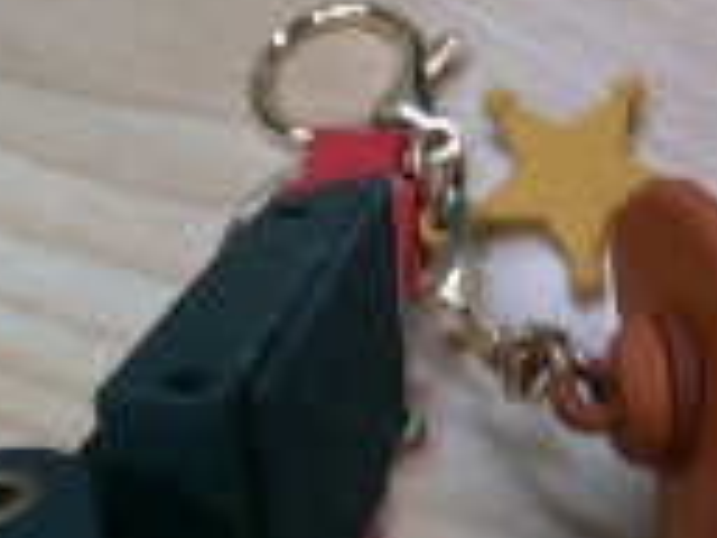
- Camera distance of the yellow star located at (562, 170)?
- 148 mm
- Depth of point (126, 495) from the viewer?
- 74 mm
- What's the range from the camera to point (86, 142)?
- 170 mm
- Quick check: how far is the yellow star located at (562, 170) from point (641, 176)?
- 10 mm
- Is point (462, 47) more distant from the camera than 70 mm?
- Yes
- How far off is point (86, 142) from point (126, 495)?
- 103 mm
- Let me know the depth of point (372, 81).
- 164 mm
